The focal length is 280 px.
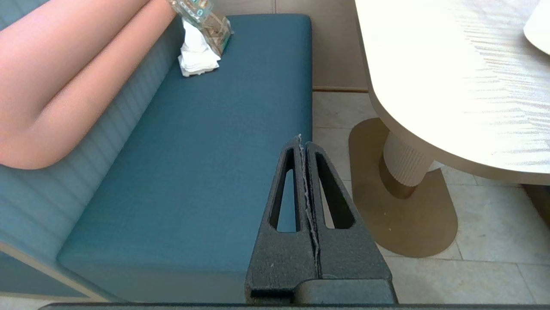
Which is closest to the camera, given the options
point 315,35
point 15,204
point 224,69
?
point 15,204

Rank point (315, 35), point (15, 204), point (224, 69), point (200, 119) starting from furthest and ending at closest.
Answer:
point (315, 35) > point (224, 69) > point (200, 119) > point (15, 204)

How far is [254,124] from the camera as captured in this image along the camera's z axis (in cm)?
82.3

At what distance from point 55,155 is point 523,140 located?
0.75m

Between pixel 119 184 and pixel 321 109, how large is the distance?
3.681 feet

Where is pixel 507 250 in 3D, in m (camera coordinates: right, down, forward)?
(0.825, 0.332, 0.985)

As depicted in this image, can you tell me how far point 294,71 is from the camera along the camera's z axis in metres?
1.00

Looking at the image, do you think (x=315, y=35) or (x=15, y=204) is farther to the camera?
(x=315, y=35)

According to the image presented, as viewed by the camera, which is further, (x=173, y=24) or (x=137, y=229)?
(x=173, y=24)

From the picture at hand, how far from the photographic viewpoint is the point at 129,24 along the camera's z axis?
75.2 cm

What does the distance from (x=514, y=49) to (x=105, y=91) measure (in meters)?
0.81

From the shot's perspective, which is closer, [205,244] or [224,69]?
[205,244]

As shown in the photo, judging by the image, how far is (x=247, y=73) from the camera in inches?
39.48

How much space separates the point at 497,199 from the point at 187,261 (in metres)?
1.21

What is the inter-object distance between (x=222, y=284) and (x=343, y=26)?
4.342ft

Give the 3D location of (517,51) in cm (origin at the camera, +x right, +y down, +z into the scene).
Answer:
(40.5, -17.7, 46.4)

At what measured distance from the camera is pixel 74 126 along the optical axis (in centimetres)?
56.3

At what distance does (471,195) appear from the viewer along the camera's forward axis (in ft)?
3.71

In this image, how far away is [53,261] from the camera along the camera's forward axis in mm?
618

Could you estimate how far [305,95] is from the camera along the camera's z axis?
3.037ft

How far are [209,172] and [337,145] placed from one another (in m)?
0.81

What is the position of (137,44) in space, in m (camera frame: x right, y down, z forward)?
(-0.381, -0.311, 0.765)

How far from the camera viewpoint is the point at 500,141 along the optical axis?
1.095 ft
